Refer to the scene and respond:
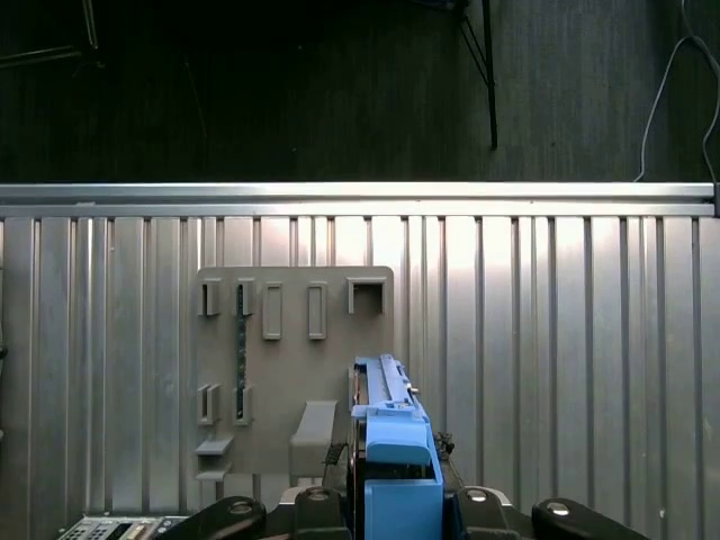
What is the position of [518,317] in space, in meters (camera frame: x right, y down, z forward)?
(0.169, 0.046, 0.474)

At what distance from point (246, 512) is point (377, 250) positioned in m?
0.387

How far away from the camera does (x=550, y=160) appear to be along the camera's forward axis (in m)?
1.254

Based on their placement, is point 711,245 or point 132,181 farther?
point 132,181

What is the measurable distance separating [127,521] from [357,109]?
1114 mm

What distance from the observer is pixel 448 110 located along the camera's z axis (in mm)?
1258

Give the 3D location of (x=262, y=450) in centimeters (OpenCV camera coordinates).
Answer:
(-10.1, 18.3, 46.2)

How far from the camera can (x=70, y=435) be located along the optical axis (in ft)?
1.539

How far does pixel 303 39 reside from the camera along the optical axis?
50.31 inches

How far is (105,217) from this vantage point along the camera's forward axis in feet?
1.552

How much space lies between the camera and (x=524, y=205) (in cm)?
47.7

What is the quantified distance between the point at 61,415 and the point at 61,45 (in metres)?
1.200

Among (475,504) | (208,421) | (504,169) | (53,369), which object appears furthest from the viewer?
(504,169)

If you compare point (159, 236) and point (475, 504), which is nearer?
point (475, 504)

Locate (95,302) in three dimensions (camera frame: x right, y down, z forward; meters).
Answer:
(-0.283, 0.029, 0.471)

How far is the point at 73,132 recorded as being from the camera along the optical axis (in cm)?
128.2

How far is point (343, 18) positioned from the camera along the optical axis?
127.8cm

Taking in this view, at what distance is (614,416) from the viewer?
0.472 metres

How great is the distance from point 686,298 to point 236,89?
3.966 feet

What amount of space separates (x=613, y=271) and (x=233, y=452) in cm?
44.6

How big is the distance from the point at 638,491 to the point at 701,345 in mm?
170

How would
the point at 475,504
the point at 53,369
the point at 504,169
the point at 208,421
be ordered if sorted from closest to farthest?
the point at 475,504 < the point at 208,421 < the point at 53,369 < the point at 504,169

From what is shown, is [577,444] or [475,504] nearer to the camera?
[475,504]
